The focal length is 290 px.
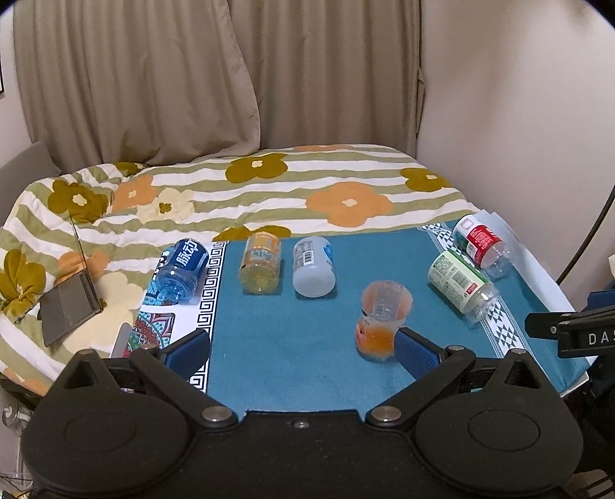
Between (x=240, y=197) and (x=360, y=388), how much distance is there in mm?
852

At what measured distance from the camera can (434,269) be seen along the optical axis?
39.3cm

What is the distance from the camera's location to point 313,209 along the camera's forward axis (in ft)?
3.047

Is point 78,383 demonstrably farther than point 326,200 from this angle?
No

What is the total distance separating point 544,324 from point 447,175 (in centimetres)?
131.4

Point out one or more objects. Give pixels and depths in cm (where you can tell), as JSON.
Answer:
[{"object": "white bottle", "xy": [313, 266], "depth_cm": 38.1}, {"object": "red-label bottle", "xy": [480, 245], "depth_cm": 42.5}, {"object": "black bar", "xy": [568, 329]}, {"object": "green-label bottle", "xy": [459, 284], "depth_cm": 35.6}, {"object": "orange-label bottle", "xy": [260, 263], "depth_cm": 39.1}, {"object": "orange-tinted clear cup", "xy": [380, 322]}]

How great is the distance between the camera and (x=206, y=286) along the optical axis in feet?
1.430

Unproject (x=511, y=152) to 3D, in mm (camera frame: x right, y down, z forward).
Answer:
(770, -418, 782)

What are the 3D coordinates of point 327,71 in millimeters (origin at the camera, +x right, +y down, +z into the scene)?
(130, -985, 1202)

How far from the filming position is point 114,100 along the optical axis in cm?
105.8

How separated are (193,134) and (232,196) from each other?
22.82 inches

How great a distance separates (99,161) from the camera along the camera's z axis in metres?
1.238

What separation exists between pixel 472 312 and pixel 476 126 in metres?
1.004

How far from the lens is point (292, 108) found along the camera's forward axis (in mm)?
1326

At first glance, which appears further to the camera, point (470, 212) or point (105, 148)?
point (105, 148)

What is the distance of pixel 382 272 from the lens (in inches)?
17.63

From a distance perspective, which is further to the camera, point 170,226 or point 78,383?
point 170,226

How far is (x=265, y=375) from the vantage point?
1.068ft
